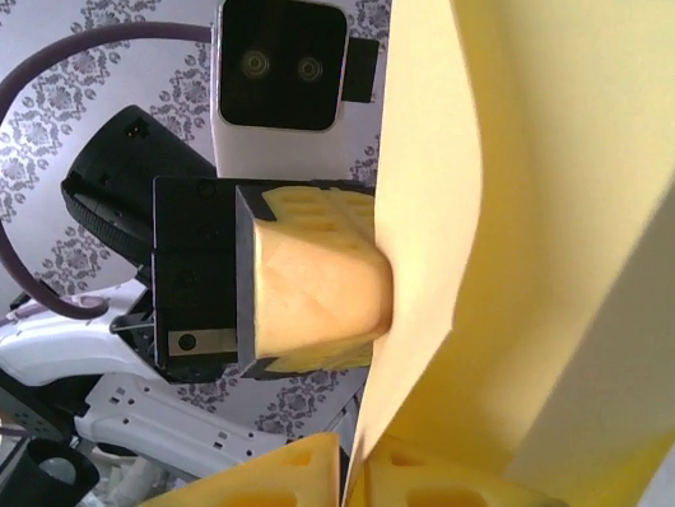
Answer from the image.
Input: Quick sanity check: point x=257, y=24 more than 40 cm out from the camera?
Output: no
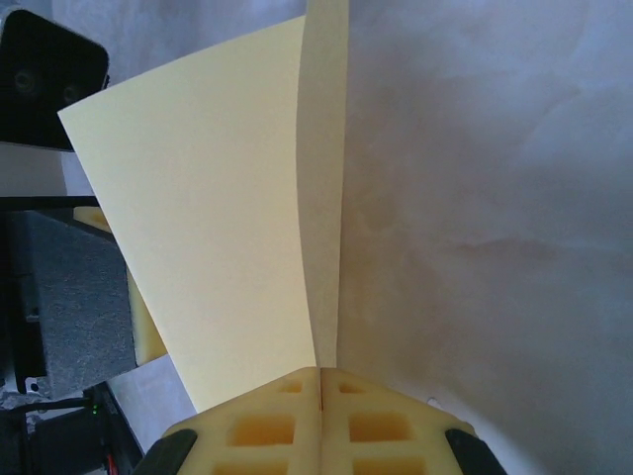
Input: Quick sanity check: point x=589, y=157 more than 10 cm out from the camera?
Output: no
